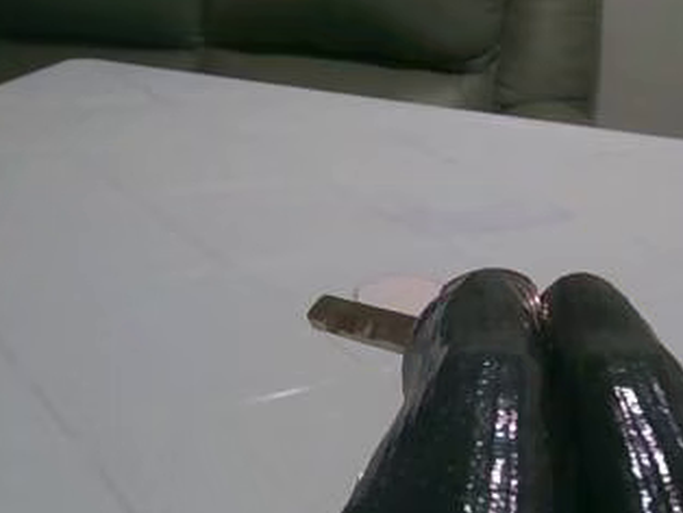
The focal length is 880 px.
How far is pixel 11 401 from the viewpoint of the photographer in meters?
0.33

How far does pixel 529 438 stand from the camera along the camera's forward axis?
0.07 metres

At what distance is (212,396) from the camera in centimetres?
33.8

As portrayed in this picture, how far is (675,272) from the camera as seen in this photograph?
46.7 cm

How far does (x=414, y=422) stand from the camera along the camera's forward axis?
0.07 m

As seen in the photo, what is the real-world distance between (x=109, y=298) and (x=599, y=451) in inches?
14.35

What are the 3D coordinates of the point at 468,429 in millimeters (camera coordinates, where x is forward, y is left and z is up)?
(66, -10, -13)

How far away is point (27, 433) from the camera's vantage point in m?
0.31

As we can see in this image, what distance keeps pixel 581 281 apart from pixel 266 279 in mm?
349

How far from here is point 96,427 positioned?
31.9cm

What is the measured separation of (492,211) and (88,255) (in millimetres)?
236

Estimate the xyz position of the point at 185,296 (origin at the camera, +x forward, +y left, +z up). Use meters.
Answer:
(0.414, 0.070, -0.018)

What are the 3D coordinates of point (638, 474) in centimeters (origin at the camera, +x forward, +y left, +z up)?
(6.3, -2.2, -1.6)

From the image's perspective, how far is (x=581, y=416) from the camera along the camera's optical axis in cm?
6.9

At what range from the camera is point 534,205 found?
56.1 centimetres

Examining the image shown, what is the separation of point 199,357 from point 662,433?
12.28 inches

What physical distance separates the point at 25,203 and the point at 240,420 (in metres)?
0.25

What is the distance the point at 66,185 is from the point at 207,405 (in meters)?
0.26
